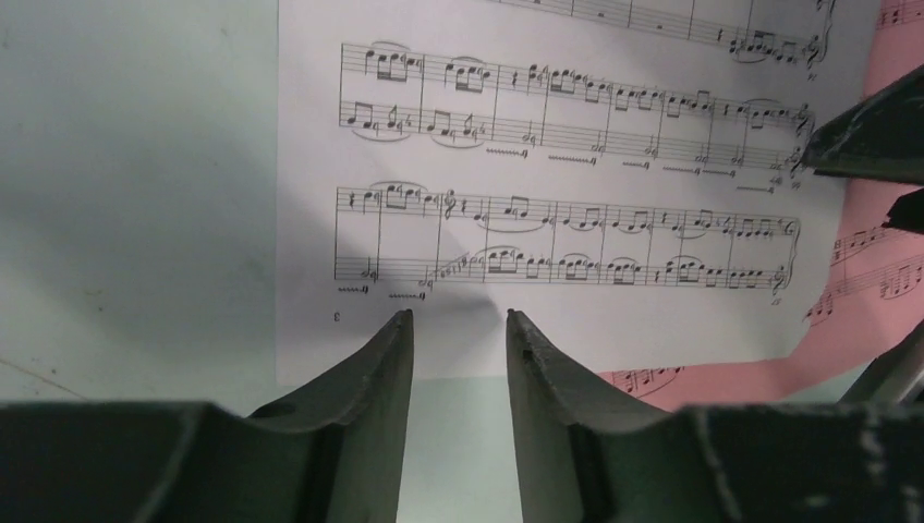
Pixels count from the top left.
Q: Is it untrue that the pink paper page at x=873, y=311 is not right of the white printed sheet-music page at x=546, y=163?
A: yes
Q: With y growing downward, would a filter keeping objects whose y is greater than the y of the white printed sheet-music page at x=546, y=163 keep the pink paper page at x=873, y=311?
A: yes
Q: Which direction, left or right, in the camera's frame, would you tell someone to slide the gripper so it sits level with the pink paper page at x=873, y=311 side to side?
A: right
